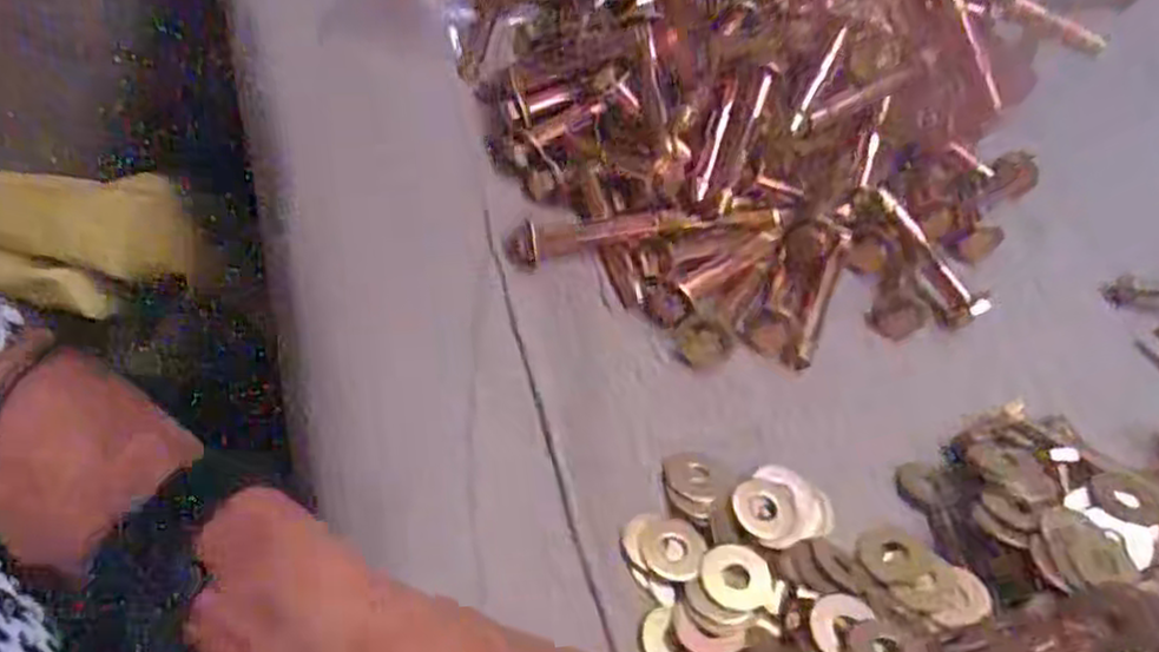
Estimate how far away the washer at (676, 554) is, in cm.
27.3
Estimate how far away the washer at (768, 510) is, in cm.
28.1
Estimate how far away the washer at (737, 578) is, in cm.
26.5
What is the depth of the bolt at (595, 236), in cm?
34.0
